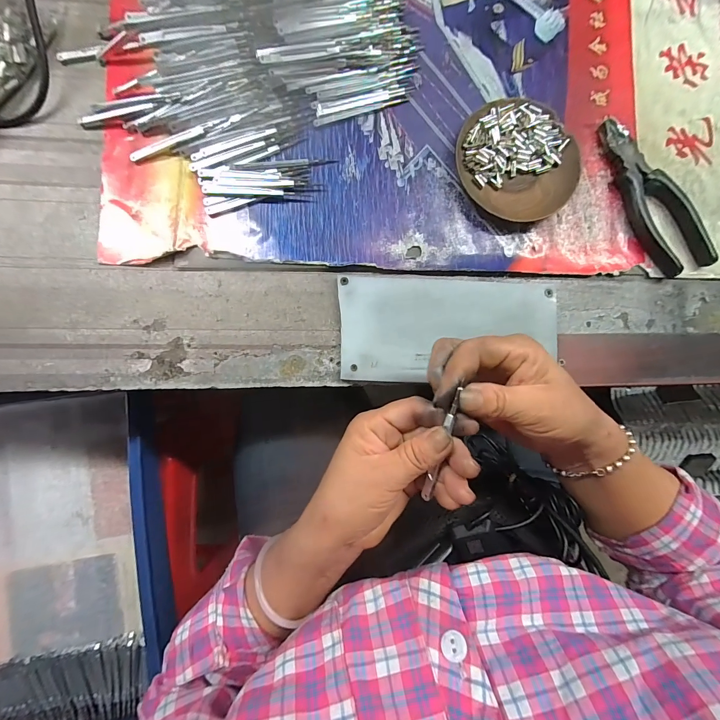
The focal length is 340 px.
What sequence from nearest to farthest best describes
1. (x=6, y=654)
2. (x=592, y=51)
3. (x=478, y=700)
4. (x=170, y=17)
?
(x=478, y=700), (x=170, y=17), (x=592, y=51), (x=6, y=654)

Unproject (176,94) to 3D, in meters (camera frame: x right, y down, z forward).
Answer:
(-0.155, -0.226, 0.288)

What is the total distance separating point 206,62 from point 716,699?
1.730 feet

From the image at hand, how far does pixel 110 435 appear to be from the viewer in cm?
43.2

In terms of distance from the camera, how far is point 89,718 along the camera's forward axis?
41.2cm

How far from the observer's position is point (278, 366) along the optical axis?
11.78 inches

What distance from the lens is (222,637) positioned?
25.6cm

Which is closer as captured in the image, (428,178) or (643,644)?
(643,644)

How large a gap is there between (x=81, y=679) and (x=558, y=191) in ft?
2.491

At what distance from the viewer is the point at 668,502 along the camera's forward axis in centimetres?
26.4

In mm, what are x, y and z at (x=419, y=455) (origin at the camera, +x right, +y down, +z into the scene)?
(39, 62, 220)

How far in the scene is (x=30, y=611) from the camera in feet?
1.351

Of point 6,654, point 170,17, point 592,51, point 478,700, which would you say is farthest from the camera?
point 6,654

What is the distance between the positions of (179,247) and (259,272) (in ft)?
0.228

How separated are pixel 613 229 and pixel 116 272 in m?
0.460

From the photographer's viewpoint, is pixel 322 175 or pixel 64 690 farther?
pixel 64 690

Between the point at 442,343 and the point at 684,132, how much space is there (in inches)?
13.92

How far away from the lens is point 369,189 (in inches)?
12.39

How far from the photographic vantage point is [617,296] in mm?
328

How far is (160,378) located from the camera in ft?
0.950

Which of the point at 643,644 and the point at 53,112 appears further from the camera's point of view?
the point at 53,112

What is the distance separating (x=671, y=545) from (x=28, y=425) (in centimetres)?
66.9

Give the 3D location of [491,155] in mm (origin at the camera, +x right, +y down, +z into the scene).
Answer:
(120, -186, 309)
